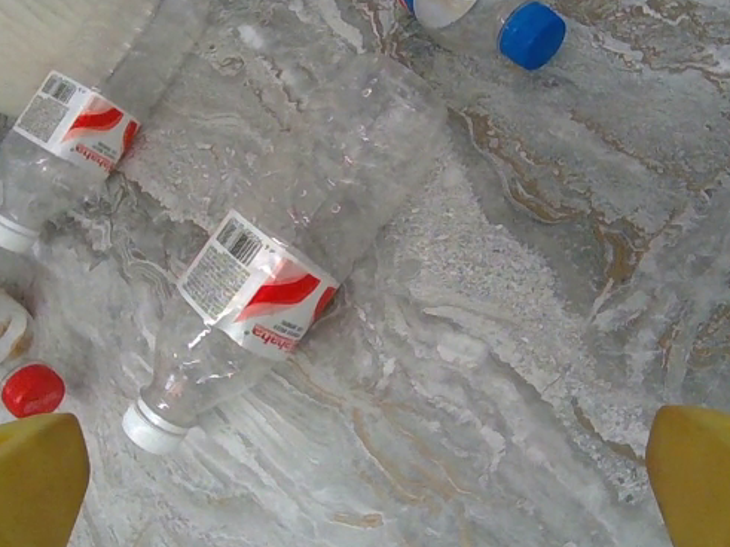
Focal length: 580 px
the bottle at (308, 211) offset left or right of the gripper:
2.5 centimetres to the left
the bottle at (308, 211) forward distance from tips along the approach axis:
17.8 centimetres
forward end effector travel left to the blue cap:
22.4 centimetres
